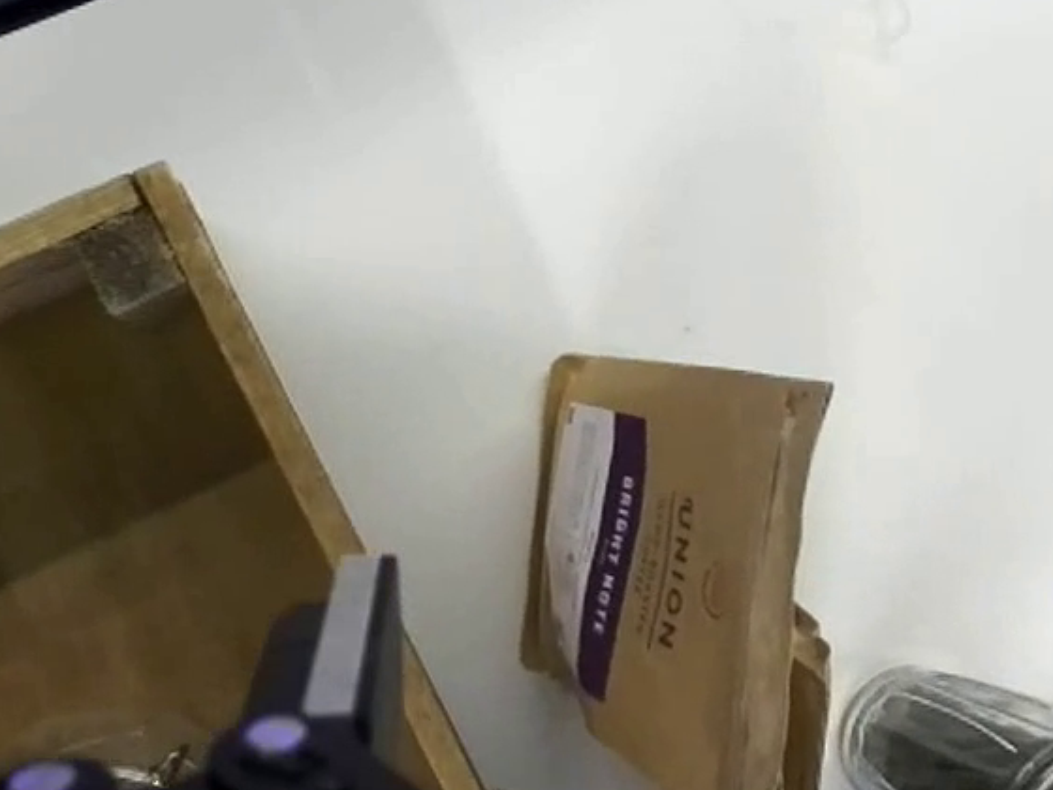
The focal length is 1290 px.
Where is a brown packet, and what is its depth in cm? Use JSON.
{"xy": [672, 439], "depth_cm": 39.8}
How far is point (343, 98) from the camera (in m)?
0.485
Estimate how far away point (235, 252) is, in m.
0.482
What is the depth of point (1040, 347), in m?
0.544
